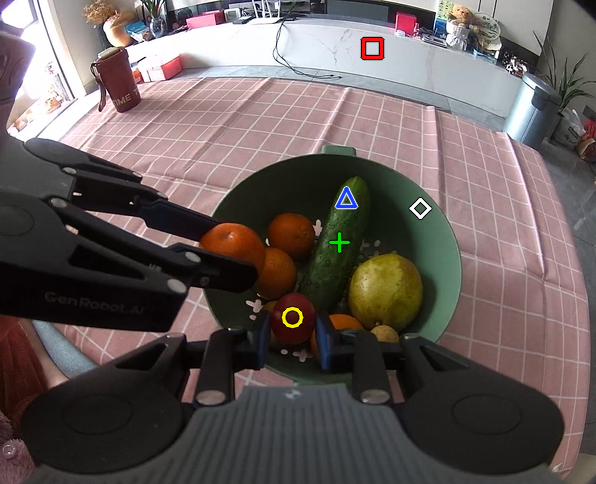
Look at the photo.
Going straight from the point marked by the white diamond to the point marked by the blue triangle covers 6.6 cm.
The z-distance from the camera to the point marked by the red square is 121.0 cm.
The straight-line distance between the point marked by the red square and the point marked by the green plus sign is 154.2 cm.
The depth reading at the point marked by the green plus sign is 22.5 cm.
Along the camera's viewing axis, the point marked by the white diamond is 22.0 cm out.
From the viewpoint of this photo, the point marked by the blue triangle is 23.4 cm away.
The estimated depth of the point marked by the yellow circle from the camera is 13.4 cm.
